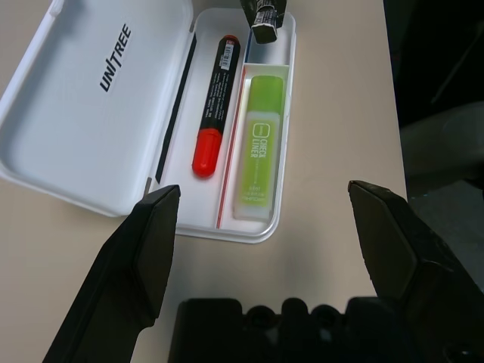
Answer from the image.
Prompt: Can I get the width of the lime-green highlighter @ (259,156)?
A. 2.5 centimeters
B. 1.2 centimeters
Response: A. 2.5 centimeters

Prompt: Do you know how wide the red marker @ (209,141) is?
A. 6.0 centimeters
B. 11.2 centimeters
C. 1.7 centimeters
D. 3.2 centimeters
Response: C. 1.7 centimeters

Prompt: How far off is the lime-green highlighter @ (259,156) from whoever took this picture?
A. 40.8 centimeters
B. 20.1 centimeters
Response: B. 20.1 centimeters

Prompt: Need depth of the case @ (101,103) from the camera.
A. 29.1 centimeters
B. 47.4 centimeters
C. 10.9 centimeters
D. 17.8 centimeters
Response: D. 17.8 centimeters

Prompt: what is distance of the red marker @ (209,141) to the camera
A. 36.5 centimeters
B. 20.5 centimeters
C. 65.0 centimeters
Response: B. 20.5 centimeters

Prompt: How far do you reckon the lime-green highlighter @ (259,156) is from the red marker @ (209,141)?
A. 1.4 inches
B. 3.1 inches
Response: A. 1.4 inches

